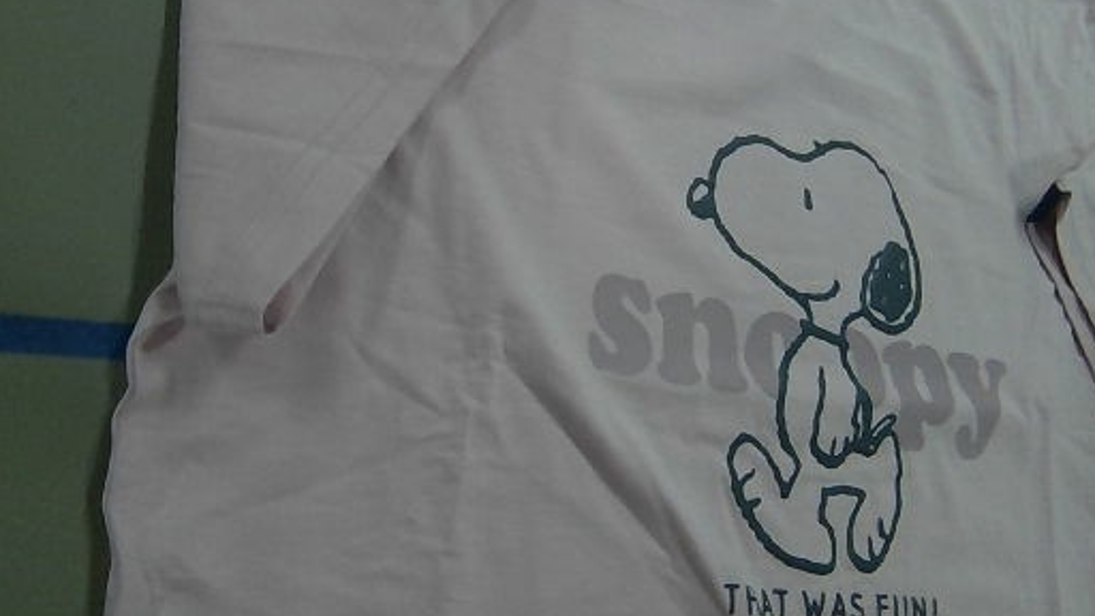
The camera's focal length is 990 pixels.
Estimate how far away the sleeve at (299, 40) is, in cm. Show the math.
Real span ≈ 9.7 cm
Edge pixels: (181, 37), (472, 46)
Span in pixels = sqrt((472 - 181)^2 + (46 - 37)^2) = 291 px
Distance from the camera = focal length * real span / span in pixels = 990 * 9.7 / 291 = 33.0 cm
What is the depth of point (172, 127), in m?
0.287
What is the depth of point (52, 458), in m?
0.253
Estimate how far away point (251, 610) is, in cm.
26.5
